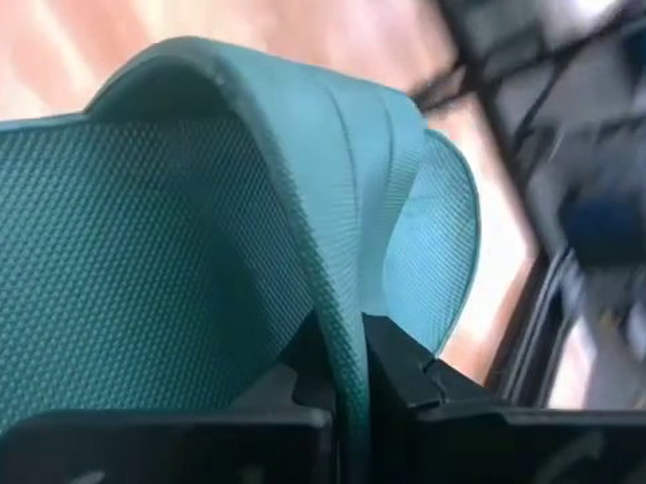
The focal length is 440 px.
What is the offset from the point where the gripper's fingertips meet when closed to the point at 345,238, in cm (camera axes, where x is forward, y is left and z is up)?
(-2.5, 0.0, 2.0)

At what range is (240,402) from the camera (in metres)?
0.061

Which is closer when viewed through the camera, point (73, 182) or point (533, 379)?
point (73, 182)

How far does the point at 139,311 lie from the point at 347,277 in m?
0.054

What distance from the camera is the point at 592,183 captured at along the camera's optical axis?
3156 mm

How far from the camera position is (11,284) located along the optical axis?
89 mm

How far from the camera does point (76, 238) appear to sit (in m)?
0.096

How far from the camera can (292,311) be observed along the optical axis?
4.81 inches

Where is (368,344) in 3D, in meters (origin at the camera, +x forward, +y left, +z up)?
(0.081, -0.008, -0.019)

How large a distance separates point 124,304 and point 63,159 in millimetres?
36

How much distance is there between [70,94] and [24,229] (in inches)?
4.43

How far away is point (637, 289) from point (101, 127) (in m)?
4.086

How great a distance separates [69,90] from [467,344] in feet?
1.100

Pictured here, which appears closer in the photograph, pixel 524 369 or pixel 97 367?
pixel 97 367

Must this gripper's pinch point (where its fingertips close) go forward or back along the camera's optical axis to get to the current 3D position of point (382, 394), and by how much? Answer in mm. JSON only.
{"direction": "back", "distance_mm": 39}

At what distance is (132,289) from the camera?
0.335 ft

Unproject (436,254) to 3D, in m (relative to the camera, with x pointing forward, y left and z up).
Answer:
(0.156, -0.040, -0.005)

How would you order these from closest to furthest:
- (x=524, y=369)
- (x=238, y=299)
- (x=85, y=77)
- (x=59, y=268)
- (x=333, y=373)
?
(x=333, y=373), (x=59, y=268), (x=238, y=299), (x=85, y=77), (x=524, y=369)

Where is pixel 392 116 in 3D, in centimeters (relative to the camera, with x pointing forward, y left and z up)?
(12.8, -2.0, 3.6)

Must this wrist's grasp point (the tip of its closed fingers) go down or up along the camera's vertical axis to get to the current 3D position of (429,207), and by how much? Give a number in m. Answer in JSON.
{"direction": "up", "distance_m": 0.031}

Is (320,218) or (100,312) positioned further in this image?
(100,312)

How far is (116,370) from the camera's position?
0.327ft

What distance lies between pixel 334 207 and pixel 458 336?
12.25 inches

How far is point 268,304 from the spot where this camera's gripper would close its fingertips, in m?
0.023

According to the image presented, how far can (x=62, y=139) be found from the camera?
0.095m

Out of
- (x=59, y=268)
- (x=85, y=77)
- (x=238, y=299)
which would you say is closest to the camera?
(x=59, y=268)

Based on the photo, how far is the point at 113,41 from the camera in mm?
195
